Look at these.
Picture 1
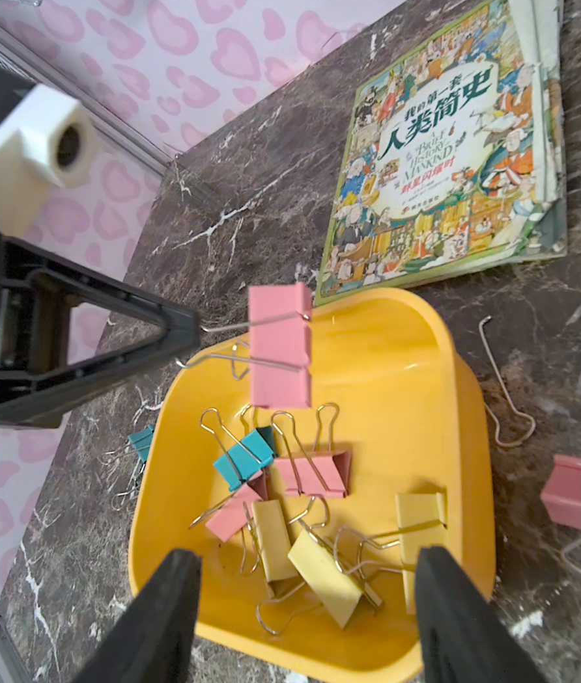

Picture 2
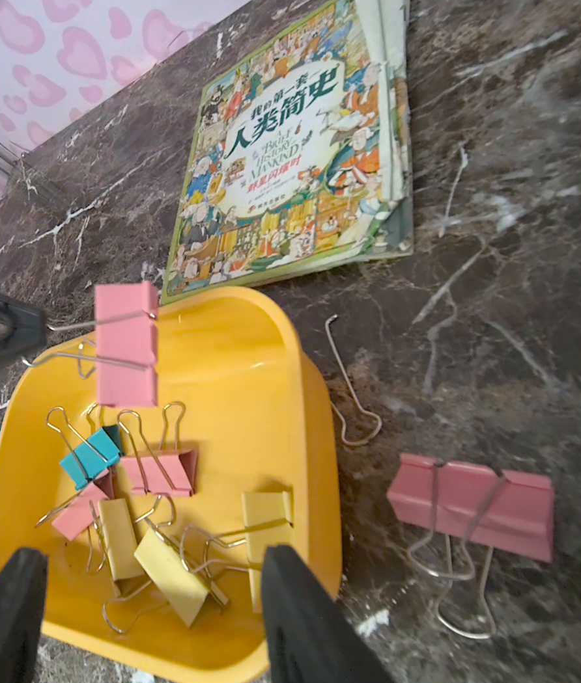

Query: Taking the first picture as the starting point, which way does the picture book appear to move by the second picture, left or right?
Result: left
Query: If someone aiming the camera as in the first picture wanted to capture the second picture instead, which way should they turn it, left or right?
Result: right
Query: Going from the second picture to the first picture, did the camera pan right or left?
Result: left
